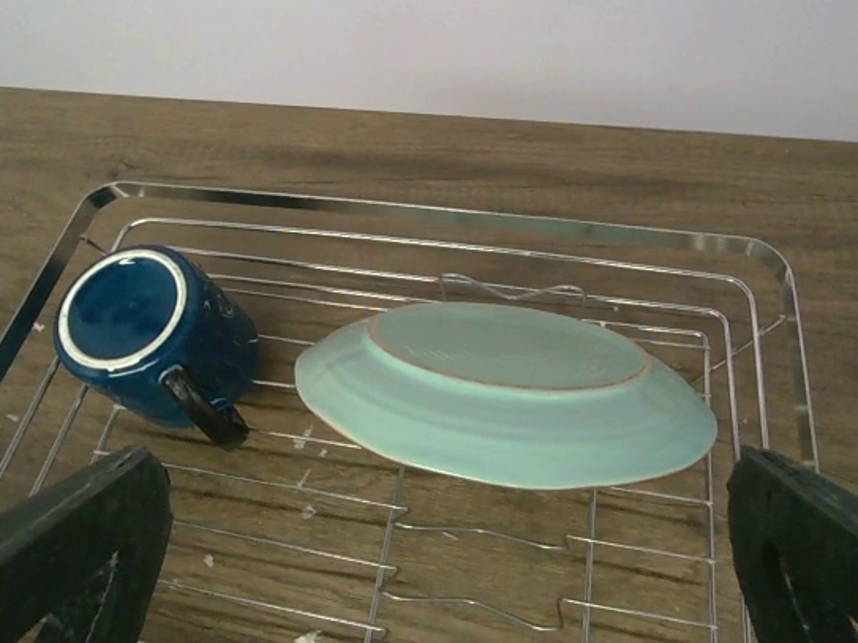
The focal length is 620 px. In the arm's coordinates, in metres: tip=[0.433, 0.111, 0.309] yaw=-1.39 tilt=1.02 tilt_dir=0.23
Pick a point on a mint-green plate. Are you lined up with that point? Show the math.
Mint-green plate: at (512, 397)
Where the gripper would land, going straight down: (490, 612)
Error right in the picture ≈ 0.015 m
Error up in the picture ≈ 0.061 m
Picture right, in the arm's axes = (cos(yaw), sin(yaw)) = (cos(-1.39), sin(-1.39)) = (0.180, -0.984)
Picture up, in the arm's axes = (-sin(yaw), cos(yaw)) = (0.984, 0.180)
Move = error right × picture right + error up × picture up = 0.015 × (0.180, -0.984) + 0.061 × (0.984, 0.180) = (0.063, -0.004) m
New position = tip + move = (0.433, 0.111) + (0.063, -0.004) = (0.496, 0.107) m
Distance to move = √(0.063² + (-0.004)²) = 0.063 m
Lined up (within 0.02 m)? 0.063 ≥ 0.02, so no
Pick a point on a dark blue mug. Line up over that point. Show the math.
Dark blue mug: at (150, 334)
Where the gripper would land, going straight down: (490, 612)
Error right in the picture ≈ -0.169 m
Error up in the picture ≈ 0.120 m
Picture right, in the arm's axes = (cos(yaw), sin(yaw)) = (cos(-1.39), sin(-1.39)) = (0.180, -0.984)
Picture up, in the arm's axes = (-sin(yaw), cos(yaw)) = (0.984, 0.180)
Move = error right × picture right + error up × picture up = -0.169 × (0.180, -0.984) + 0.120 × (0.984, 0.180) = (0.088, 0.188) m
New position = tip + move = (0.433, 0.111) + (0.088, 0.188) = (0.521, 0.299) m
Distance to move = √(0.088² + 0.188²) = 0.208 m
Lined up to begin with (within 0.02 m)? 0.208 ≥ 0.02, so no
